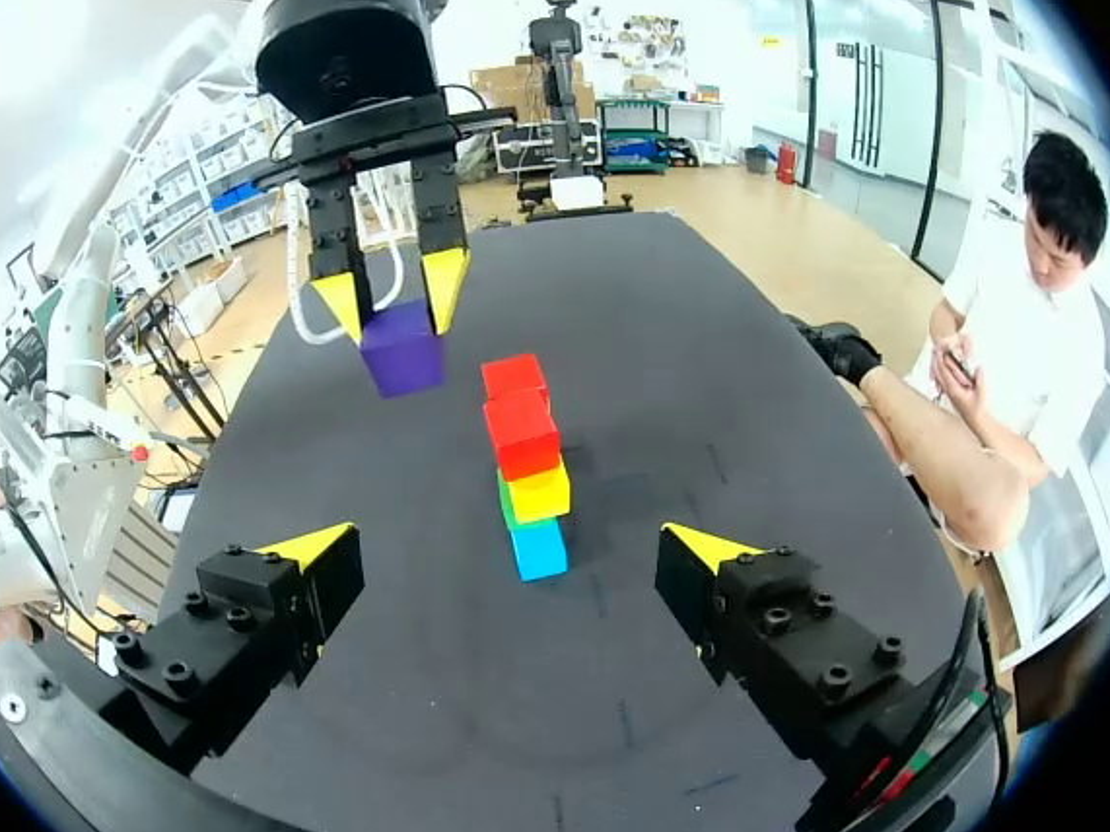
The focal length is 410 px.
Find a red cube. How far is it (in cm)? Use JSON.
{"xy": [521, 428], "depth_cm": 19.2}
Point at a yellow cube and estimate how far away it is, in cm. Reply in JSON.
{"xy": [539, 496], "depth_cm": 20.3}
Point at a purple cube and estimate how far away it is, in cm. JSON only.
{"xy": [401, 346], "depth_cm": 16.7}
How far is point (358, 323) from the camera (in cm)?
17.1
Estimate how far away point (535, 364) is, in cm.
22.3
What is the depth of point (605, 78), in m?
3.351
